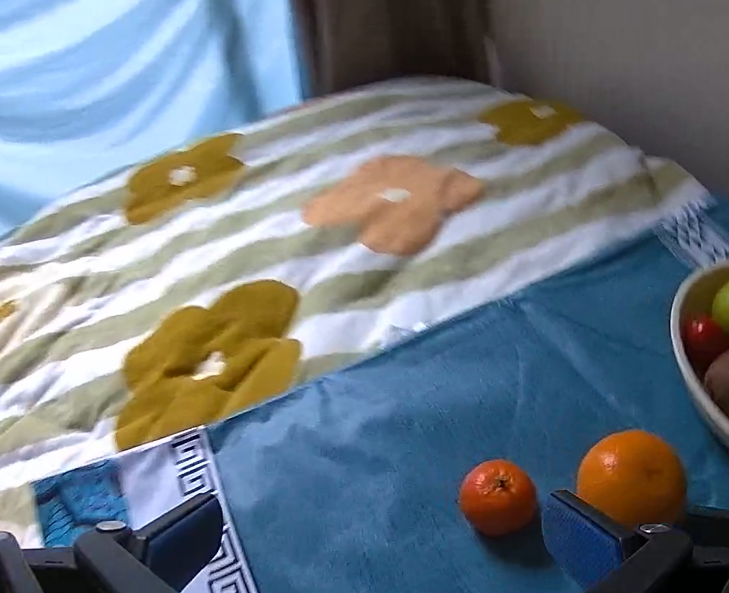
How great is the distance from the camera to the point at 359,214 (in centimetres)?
84.0

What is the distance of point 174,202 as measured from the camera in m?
0.986

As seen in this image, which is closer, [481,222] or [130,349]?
[130,349]

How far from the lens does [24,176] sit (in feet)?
4.067

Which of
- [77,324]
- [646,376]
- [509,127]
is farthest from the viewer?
[509,127]

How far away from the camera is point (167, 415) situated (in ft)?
1.979

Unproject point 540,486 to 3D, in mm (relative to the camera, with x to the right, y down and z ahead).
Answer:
(95, 100, 263)

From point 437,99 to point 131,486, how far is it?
109.1cm

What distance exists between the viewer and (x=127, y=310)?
2.535 ft

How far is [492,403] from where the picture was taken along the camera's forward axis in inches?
12.27

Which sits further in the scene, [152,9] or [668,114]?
[152,9]

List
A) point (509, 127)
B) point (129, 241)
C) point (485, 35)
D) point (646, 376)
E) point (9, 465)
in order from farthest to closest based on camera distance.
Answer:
point (485, 35), point (509, 127), point (129, 241), point (9, 465), point (646, 376)

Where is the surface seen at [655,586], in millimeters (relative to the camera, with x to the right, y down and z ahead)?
(47, 45, 68)

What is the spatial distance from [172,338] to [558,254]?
1.763ft

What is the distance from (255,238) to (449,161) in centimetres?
37.1

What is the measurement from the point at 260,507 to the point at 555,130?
0.918 m

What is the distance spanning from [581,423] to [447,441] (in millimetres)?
81

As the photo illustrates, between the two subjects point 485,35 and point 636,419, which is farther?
point 485,35

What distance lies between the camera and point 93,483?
0.297 meters

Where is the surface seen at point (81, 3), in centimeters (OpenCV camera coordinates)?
(-72.1, -78.2, 109.9)

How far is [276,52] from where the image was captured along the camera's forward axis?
56.13 inches

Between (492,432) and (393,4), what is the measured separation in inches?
52.72

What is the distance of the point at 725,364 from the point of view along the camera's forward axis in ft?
0.864
